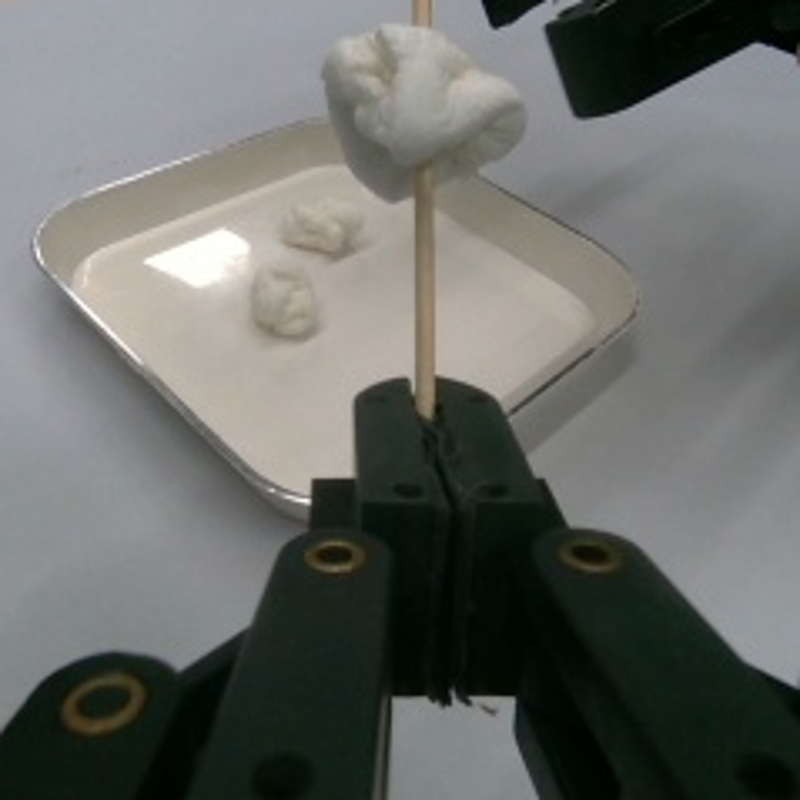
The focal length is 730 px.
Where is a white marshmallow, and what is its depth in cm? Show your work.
Pixel: (323, 222)
Edges: (282, 225), (359, 225)
Size in the image = 359 − 282 = 77 px
Actual size ≈ 2.6 cm
Depth = focal length × actual size ÷ size in the image = 730 × 2.6 ÷ 77 = 24.6 cm
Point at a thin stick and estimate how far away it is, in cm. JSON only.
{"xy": [426, 175], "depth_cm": 11.8}
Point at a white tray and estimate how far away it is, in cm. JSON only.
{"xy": [540, 296], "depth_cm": 25.0}
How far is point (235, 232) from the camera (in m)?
0.258
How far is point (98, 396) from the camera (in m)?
0.201
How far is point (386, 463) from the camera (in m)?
0.086
